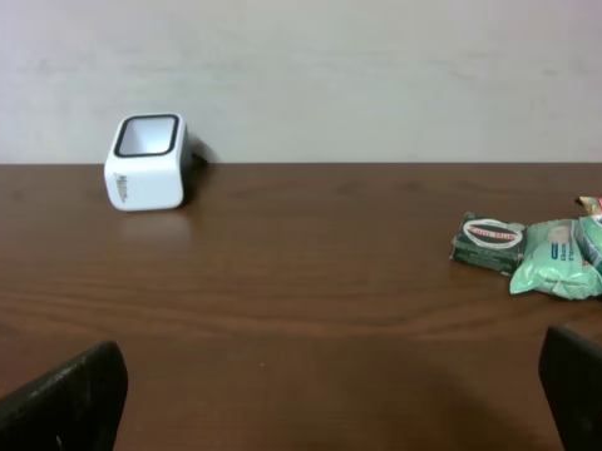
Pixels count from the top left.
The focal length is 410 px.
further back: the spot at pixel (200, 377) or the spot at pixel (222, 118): the spot at pixel (222, 118)
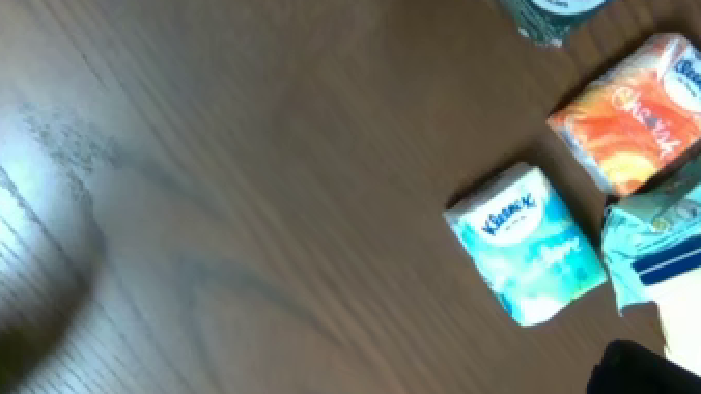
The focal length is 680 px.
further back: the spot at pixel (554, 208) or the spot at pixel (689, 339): the spot at pixel (689, 339)
